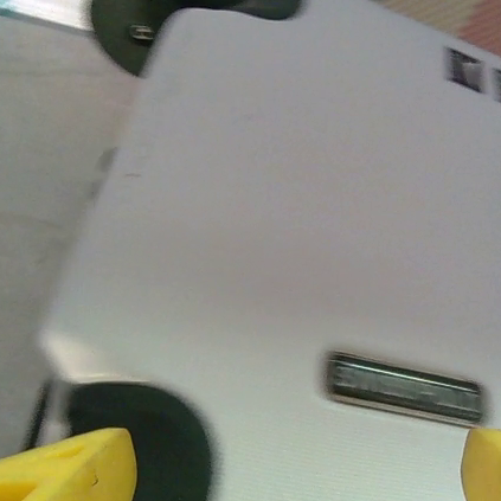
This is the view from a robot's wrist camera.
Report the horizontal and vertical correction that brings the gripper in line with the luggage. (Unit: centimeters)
2.8 cm right / 2.1 cm up.
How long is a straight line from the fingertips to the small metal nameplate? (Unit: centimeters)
5.9 cm.
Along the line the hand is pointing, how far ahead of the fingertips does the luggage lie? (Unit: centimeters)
9.7 cm.
